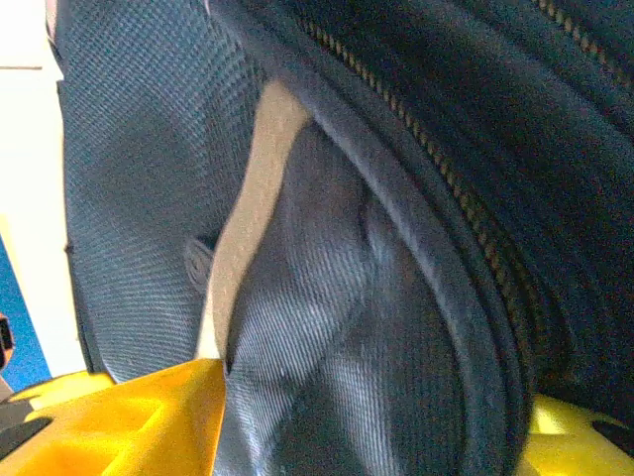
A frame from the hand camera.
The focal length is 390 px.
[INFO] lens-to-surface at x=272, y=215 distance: 8.1 cm
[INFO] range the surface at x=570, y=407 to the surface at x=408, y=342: 3.3 cm
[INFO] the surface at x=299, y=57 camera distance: 6.8 cm
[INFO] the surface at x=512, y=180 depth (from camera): 6.8 cm
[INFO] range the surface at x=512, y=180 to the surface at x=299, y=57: 4.3 cm
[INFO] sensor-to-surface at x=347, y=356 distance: 6.9 cm
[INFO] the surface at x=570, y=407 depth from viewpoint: 6.8 cm
